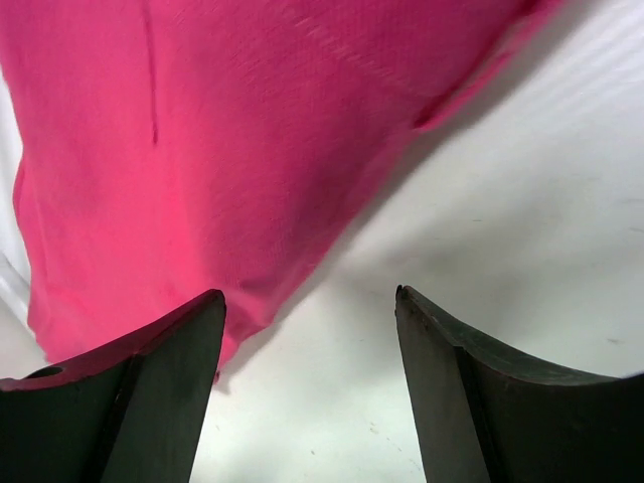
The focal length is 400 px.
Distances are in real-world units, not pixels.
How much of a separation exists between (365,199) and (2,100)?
33.1 centimetres

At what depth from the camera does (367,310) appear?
18.4cm

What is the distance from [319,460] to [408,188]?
0.777 feet

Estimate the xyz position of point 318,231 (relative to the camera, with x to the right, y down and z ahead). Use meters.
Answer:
(-0.002, -0.005, 0.166)

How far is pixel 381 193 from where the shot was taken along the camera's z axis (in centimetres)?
14.9

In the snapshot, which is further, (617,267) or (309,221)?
(309,221)

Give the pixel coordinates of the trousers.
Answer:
(201, 131)

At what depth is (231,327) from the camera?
23.3cm

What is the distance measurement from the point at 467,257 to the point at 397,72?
0.220 feet

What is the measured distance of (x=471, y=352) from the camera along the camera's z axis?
8.4 centimetres

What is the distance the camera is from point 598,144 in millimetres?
103

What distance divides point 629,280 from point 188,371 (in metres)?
0.128

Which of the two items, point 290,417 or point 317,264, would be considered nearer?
point 317,264

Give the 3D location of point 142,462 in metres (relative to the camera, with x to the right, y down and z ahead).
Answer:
(-0.038, 0.045, 0.082)

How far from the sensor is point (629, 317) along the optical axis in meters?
0.119

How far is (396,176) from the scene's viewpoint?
142 millimetres

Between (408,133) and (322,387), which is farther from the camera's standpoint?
(322,387)

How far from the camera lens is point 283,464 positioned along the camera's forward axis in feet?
1.115
